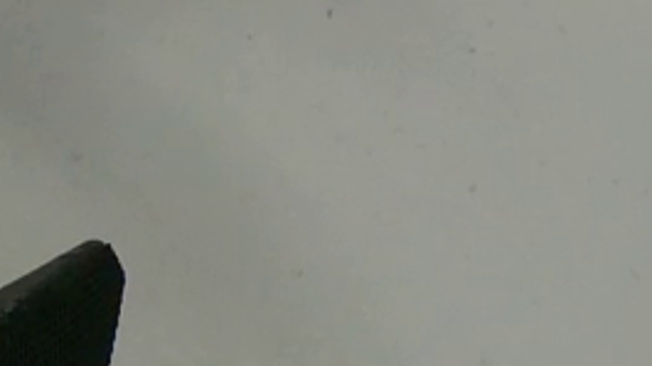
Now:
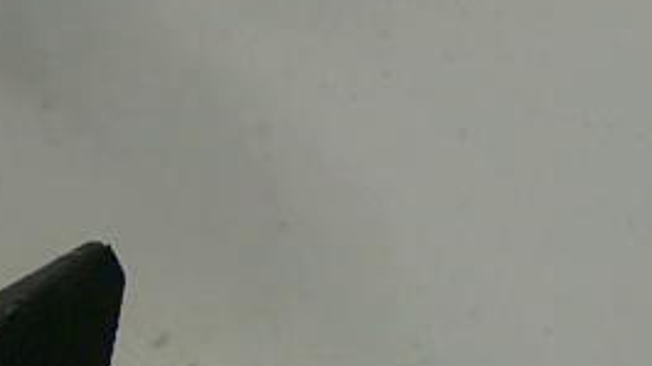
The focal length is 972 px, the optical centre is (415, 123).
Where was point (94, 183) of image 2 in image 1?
[119, 231]
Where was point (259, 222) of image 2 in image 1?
[277, 270]
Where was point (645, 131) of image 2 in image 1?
[650, 185]
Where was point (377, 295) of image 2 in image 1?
[390, 343]
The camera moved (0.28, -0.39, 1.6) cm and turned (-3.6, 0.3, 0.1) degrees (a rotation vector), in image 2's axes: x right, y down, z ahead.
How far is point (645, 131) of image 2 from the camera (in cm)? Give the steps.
In image 1: (650, 185)
Lens distortion: small
Without the rotation = (650, 185) rotated by (3.6, -0.3, -0.1) degrees = (644, 123)
Shift in y = 123 - 131 = -8 px, too small to triangulate
Depth ≈ 47.1 cm
